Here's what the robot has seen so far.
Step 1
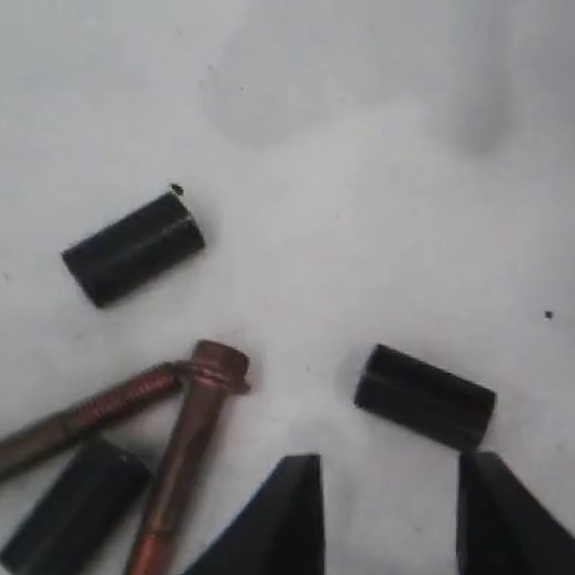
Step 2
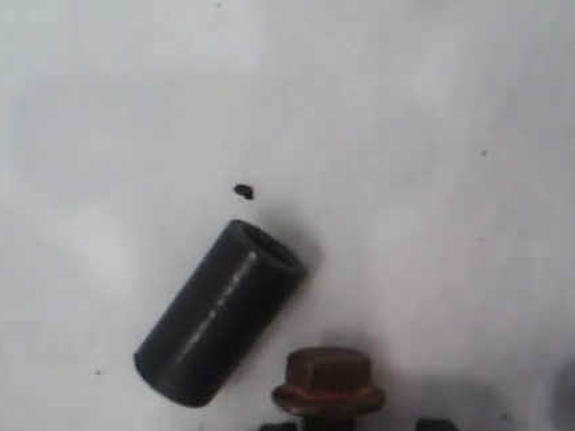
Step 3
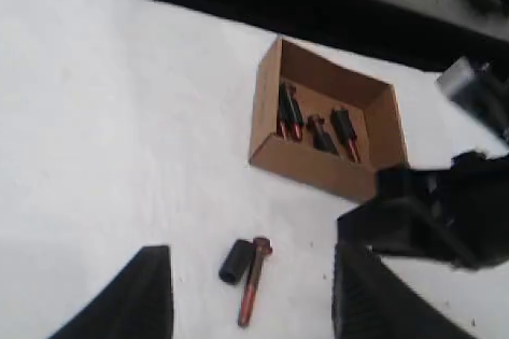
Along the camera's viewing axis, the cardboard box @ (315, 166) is 19.2 inches out.
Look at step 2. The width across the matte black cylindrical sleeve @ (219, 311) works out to 0.6 inches.
